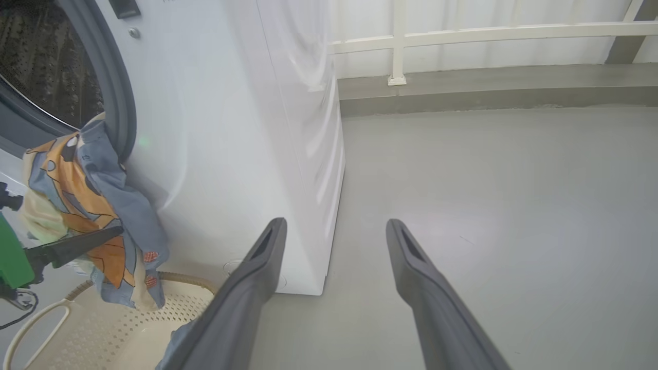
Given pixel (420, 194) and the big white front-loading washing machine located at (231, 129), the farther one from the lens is pixel (420, 194).
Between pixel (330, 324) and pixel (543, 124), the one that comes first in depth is pixel (330, 324).
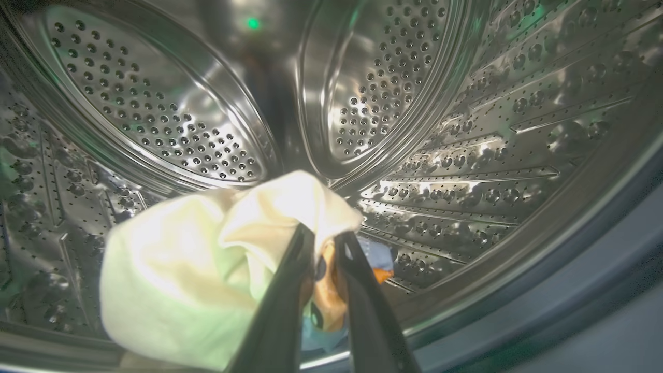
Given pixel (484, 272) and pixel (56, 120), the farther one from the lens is pixel (56, 120).
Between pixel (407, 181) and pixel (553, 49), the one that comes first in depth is pixel (553, 49).
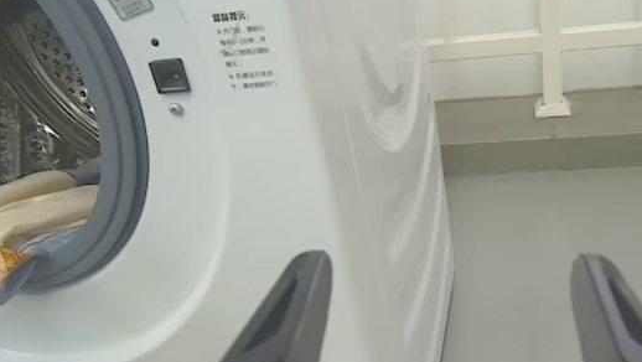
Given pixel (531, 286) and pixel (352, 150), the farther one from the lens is pixel (531, 286).
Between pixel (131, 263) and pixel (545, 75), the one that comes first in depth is pixel (131, 263).
